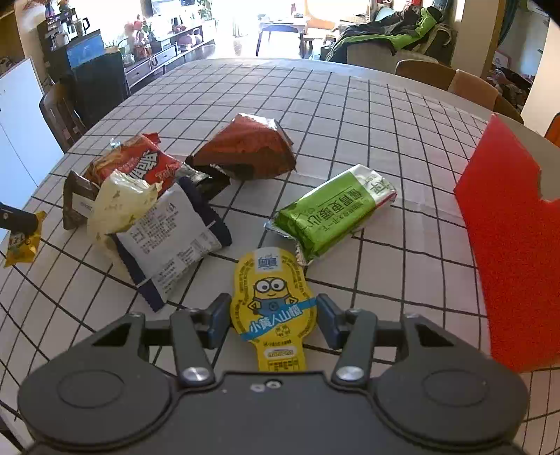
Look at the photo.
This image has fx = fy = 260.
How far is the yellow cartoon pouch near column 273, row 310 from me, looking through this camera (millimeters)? 137 mm
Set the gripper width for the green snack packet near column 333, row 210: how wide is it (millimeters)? 44 mm
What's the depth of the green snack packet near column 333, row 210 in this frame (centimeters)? 19.5 cm
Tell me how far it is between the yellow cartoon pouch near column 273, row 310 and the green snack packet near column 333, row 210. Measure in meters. 0.095 m
